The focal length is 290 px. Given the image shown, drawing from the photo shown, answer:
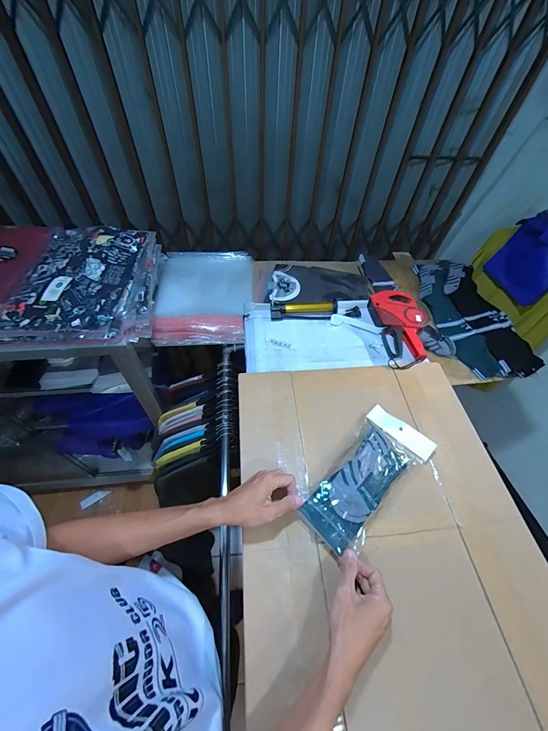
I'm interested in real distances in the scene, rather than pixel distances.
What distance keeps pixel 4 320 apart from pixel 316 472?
2.363ft

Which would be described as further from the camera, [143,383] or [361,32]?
[361,32]

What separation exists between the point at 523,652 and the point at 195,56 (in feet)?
6.800

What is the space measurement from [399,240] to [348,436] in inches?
70.20

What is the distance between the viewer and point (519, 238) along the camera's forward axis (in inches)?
44.30

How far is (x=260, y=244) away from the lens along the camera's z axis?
1.872m

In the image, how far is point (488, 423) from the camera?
157.2 cm

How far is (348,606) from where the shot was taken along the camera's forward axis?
389 mm

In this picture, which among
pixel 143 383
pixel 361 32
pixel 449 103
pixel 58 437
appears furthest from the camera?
pixel 449 103

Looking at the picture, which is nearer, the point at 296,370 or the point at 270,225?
the point at 296,370

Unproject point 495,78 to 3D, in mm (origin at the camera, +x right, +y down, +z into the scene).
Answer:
(1020, -1319, 1336)

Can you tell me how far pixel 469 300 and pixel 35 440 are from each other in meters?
1.777

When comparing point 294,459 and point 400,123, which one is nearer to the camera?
point 294,459

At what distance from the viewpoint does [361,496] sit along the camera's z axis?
1.652ft

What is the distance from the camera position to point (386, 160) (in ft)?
5.221

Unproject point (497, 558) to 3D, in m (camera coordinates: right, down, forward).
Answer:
(0.377, 0.326, 0.490)

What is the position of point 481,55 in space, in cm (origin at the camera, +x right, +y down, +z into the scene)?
(90.5, -135.7, 127.1)

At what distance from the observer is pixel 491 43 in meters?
1.243

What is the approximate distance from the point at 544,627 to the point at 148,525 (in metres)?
0.613

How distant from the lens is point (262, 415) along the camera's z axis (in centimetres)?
63.4

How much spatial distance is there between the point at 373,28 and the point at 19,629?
1945mm

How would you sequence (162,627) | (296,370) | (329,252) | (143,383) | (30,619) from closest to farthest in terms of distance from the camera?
(30,619) → (162,627) → (296,370) → (143,383) → (329,252)

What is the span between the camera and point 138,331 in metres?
0.676
